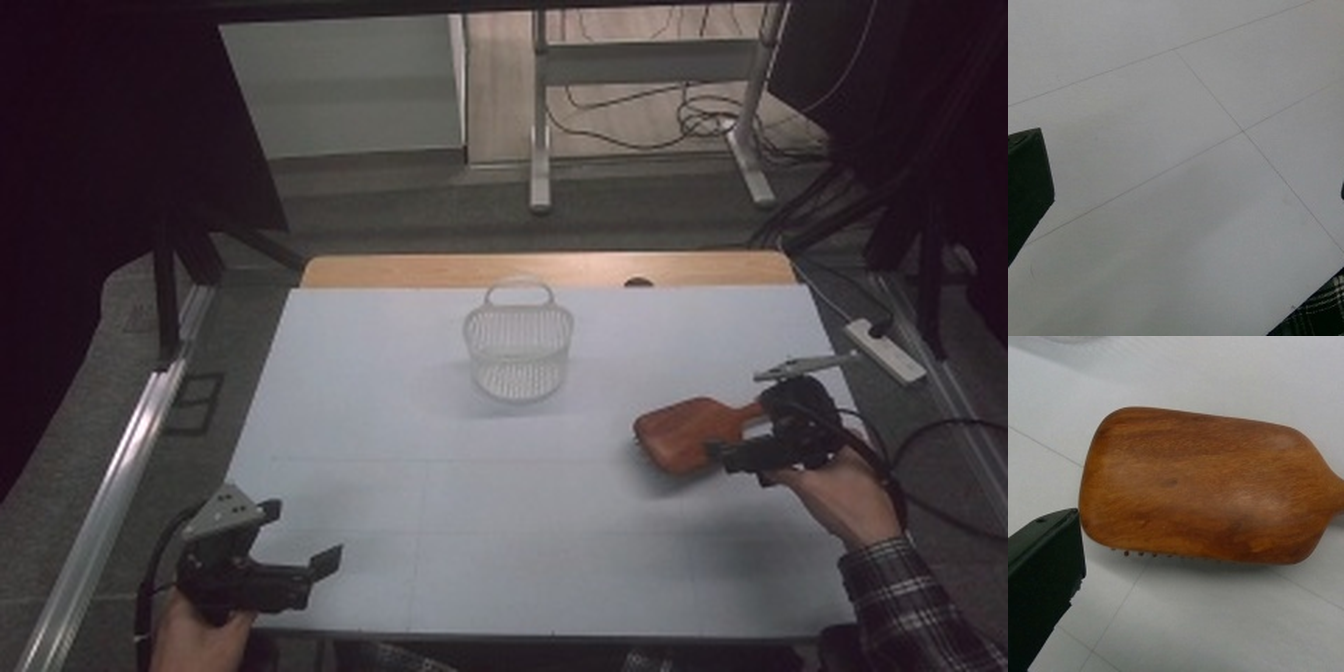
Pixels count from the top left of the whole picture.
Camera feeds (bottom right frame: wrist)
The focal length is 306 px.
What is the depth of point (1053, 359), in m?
0.257
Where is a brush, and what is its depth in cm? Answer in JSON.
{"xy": [1209, 486], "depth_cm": 15.4}
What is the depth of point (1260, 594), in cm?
18.0
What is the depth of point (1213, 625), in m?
0.176
